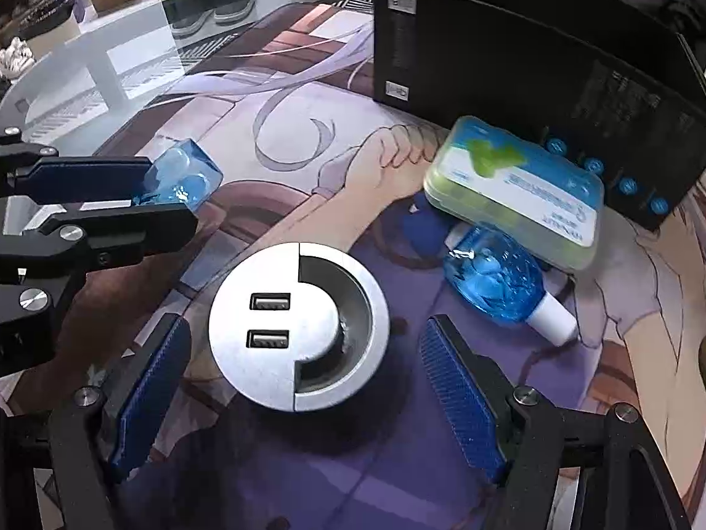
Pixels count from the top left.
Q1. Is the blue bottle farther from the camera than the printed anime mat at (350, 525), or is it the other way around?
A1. The blue bottle.

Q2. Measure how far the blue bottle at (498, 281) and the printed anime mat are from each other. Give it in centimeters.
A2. 9.9 cm.

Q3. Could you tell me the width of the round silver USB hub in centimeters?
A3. 5.7 cm.

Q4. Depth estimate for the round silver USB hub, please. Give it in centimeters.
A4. 11.3 cm.

